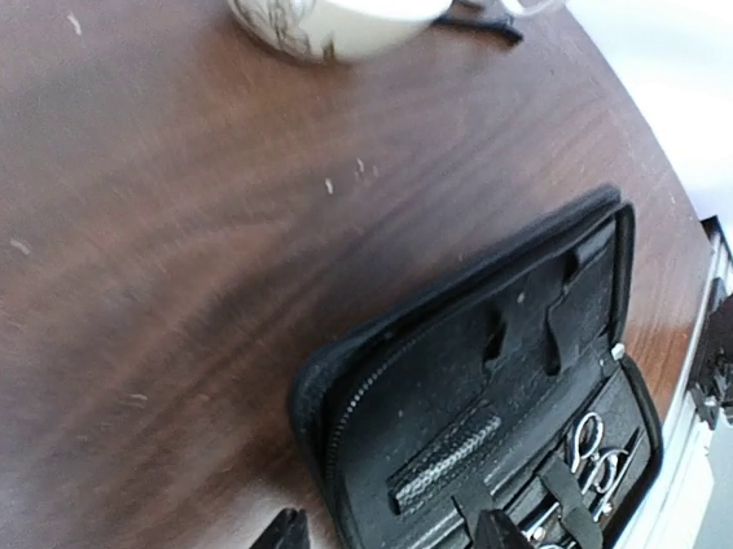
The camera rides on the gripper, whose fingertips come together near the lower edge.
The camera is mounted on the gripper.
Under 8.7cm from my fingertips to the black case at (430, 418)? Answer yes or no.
Yes.
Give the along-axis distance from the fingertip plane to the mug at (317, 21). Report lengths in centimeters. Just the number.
11.7
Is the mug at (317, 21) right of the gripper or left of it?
left
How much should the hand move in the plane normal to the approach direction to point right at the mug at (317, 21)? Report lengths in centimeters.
left by 3.0, up by 12.9
